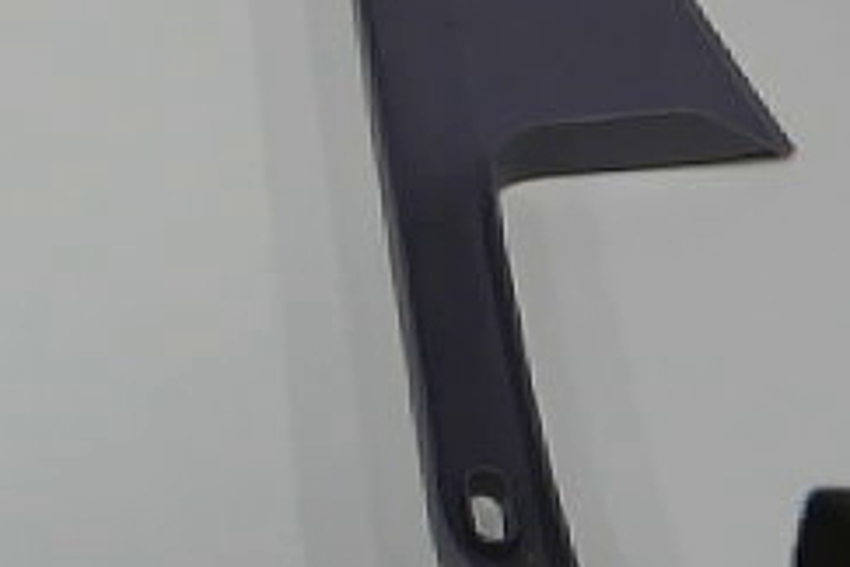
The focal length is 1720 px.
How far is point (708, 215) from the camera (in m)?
0.47
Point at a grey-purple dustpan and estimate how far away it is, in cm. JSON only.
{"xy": [501, 75], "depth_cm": 50.4}
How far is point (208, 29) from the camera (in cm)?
52.8
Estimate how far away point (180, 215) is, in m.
0.48
